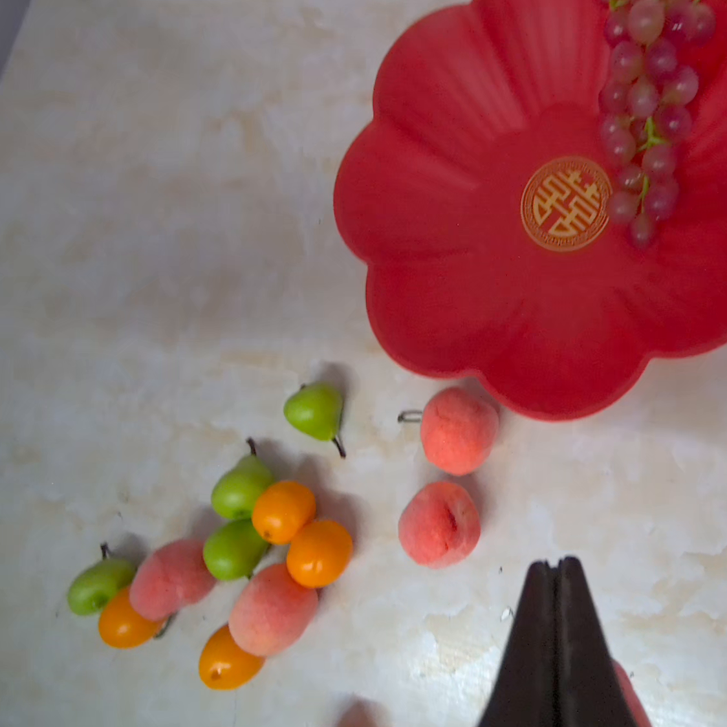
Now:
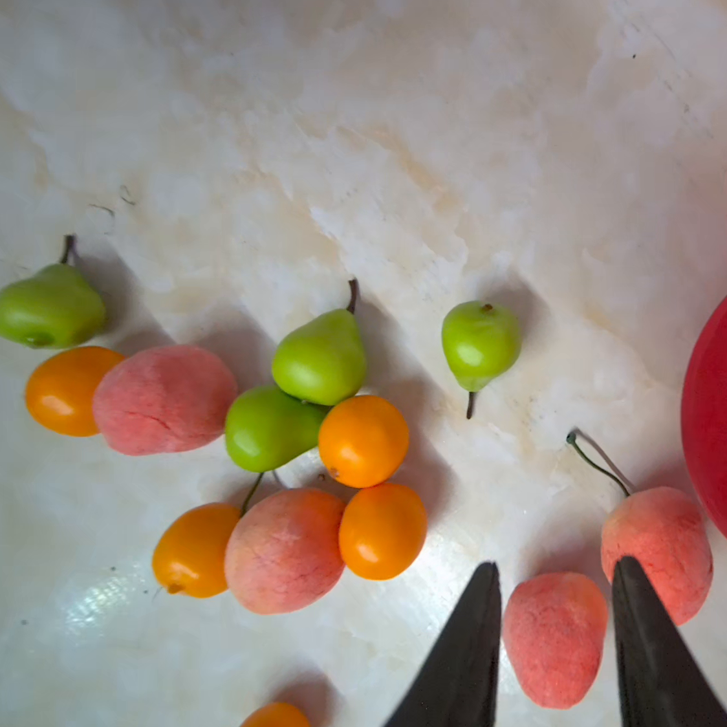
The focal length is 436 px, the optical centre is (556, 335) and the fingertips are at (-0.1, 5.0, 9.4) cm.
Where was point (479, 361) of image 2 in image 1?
[311, 414]
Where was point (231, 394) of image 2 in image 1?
[203, 544]
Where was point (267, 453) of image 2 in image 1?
[232, 557]
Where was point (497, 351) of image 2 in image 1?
[313, 400]
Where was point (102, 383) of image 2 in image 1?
[130, 585]
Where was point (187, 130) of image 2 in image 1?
[137, 437]
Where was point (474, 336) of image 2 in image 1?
[300, 404]
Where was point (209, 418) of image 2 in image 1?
[196, 564]
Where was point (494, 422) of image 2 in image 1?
[358, 447]
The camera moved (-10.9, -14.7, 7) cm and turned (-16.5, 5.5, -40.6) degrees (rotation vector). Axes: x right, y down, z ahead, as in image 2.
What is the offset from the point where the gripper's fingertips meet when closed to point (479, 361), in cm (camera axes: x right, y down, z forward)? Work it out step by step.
In image 1: (311, 414)
Lens distortion: small
Corrected for the turn = (311, 414) rotated by (16.5, -5.5, 40.6) degrees = (296, 84)
Disparity in y = 84 − 361 = -277 px
Pixels from centre = 84 − 335 = -251 px
Depth = (focal length × move down − pixels from centre × move ahead) ÷ disparity = (436 × (-14.7) − (-251) × 7) ÷ (-277) = (-6409.2 − (-1757)) ÷ (-277) = -4652.2 ÷ (-277) = 16.8 cm
Right of the camera = (x − centre x) × depth ÷ focal length = (479 − 556) × 16.8 ÷ 436 = -3.0 cm
Down from the camera = (y − centre y) × depth ÷ focal length = (361 − 335) × 16.8 ÷ 436 = 1.0 cm
From the fingertips = (right, down, depth) − fingertips = (-3.0, 1.0, 16.8) − (-0.1, 5.0, 9.4) = (-2.9, -4.0, 7.4) cm
If I closed now, would that point be between the fingertips? no
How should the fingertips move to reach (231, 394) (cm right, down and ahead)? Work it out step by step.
In image 1: (203, 544)
Lens distortion: small
Corrected for the turn = (203, 544) rotated by (16.5, -5.5, 40.6) degrees = (120, 119)
Disparity in y = 119 − 394 = -275 px
Pixels from centre = 119 − 335 = -216 px
Depth = (focal length × move down − pixels from centre × move ahead) ÷ disparity = (436 × (-14.7) − (-216) × 7) ÷ (-275) = (-6409.2 − (-1512)) ÷ (-275) = -4897.2 ÷ (-275) = 17.8 cm
Right of the camera = (x − centre x) × depth ÷ focal length = (231 − 556) × 17.8 ÷ 436 = -13.3 cm
Down from the camera = (y − centre y) × depth ÷ focal length = (394 − 335) × 17.8 ÷ 436 = 2.4 cm
From the fingertips = (right, down, depth) − fingertips = (-13.3, 2.4, 17.8) − (-0.1, 5.0, 9.4) = (-13.2, -2.6, 8.4) cm
If I closed now, would that point be between the fingertips? no
